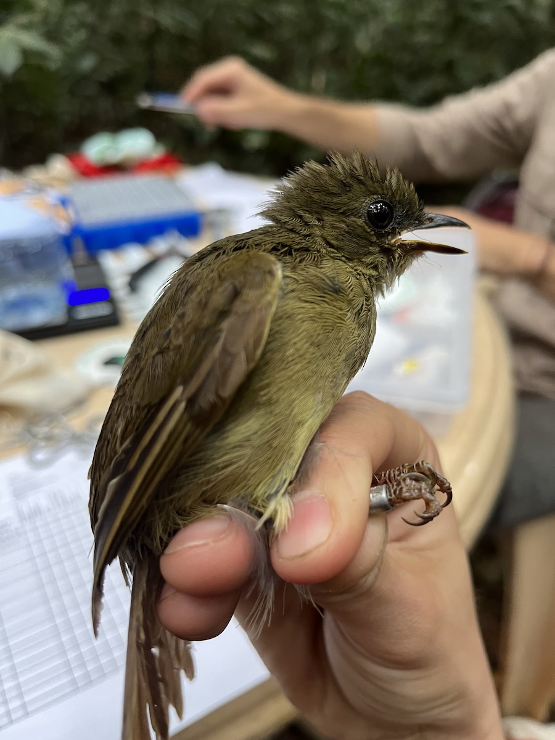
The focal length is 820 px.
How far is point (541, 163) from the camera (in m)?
0.900
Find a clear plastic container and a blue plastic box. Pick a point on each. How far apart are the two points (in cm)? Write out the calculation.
Clear plastic container: at (426, 335), depth: about 76.5 cm
Blue plastic box: at (129, 210), depth: about 95.1 cm
Difference in the image plane: about 34.6 cm
Depth difference = 95.1 - 76.5 = 18.6 cm
Straight-line distance = sqrt(difference in the image plane^2 + depth difference^2) = sqrt(34.6^2 + 18.6^2) = 39.3 cm
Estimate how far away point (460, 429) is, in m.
0.675
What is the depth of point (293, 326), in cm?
48.7
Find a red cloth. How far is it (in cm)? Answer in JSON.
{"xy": [114, 169], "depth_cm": 117.0}
